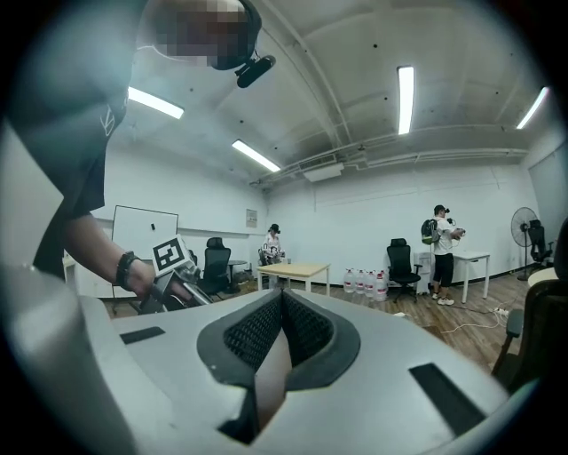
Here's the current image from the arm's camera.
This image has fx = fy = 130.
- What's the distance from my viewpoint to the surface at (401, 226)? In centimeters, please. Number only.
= 246.0
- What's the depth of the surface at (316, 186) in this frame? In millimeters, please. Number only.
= 3847
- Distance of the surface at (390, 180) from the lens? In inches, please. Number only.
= 105.3
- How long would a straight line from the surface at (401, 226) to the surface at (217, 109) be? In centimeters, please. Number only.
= 447.4
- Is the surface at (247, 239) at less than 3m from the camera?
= No
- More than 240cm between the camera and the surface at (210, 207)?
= Yes
